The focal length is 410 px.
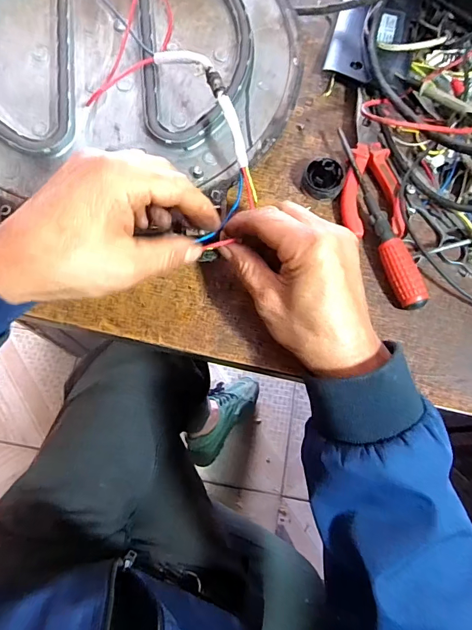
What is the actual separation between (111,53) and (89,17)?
46 millimetres

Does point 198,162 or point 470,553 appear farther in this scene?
point 198,162

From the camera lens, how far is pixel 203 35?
363 mm

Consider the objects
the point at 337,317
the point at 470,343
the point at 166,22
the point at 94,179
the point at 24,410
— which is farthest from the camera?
the point at 24,410

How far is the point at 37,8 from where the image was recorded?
364 millimetres

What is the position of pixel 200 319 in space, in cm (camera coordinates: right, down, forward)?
(-2.8, 0.4, 32.7)

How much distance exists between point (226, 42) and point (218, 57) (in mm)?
16

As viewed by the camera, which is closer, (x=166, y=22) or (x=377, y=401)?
(x=377, y=401)

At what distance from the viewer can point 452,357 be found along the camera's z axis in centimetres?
32.1

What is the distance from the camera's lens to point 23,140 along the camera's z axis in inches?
12.61

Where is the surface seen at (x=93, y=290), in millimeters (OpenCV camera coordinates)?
(-83, -14, 237)

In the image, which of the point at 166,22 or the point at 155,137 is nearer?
the point at 155,137

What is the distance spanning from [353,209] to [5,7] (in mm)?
354

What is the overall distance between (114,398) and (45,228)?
327 millimetres

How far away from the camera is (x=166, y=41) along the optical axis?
36.1 cm

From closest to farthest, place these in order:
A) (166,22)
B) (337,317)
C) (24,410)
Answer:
1. (337,317)
2. (166,22)
3. (24,410)

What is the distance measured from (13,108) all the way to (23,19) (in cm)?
9.3

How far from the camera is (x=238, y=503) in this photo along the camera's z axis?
1023 millimetres

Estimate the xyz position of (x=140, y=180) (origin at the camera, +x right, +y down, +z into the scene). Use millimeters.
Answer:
(-54, -76, 232)

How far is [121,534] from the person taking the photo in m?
0.48

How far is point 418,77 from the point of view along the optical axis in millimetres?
387

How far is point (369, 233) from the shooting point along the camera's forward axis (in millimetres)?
344

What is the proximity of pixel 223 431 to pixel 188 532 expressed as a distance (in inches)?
16.69
